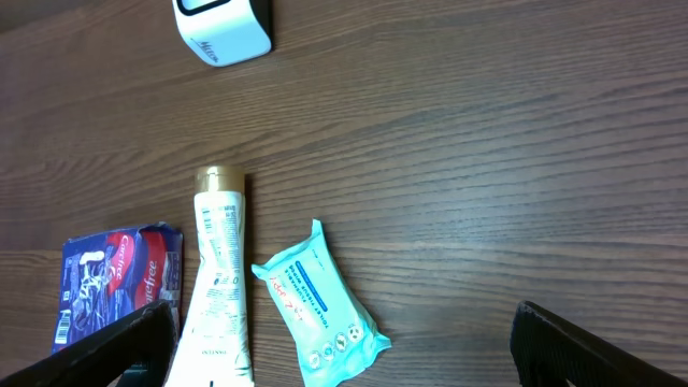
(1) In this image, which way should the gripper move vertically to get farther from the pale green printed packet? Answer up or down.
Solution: Up.
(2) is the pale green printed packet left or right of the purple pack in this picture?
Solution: Right.
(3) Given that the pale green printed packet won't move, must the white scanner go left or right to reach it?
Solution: Right.
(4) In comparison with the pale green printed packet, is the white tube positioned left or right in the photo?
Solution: Left.
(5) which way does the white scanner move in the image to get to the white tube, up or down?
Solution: Down.
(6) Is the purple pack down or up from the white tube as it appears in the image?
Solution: Up.
